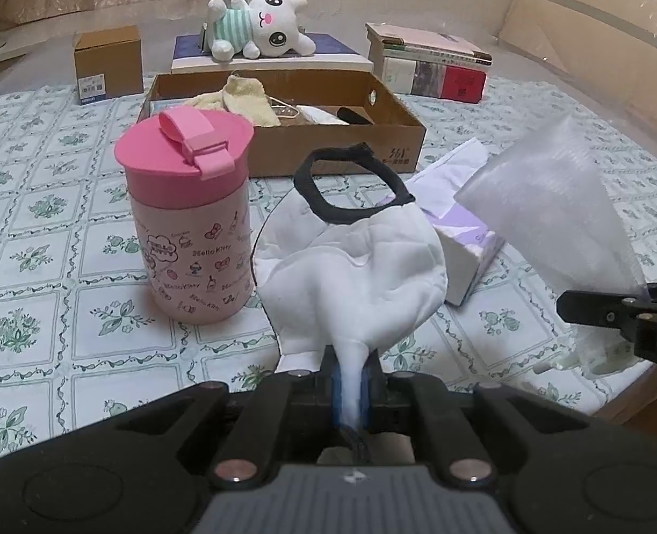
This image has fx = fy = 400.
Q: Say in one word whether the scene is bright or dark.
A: Bright
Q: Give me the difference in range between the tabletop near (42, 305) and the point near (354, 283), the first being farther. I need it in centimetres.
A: 11.5 cm.
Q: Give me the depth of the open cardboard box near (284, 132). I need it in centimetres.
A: 40.4 cm.
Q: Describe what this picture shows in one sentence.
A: A black gripper holds a white fabric item with a dark looped band over a table with a floral cloth, where a pink cup, an open cardboard box and other items sit.
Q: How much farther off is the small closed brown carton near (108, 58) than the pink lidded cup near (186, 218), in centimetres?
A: 30.3 cm.
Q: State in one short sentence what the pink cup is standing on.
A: The pink cup is standing on a floral-patterned tablecloth.
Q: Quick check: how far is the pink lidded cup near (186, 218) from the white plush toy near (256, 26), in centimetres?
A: 49.7 cm.
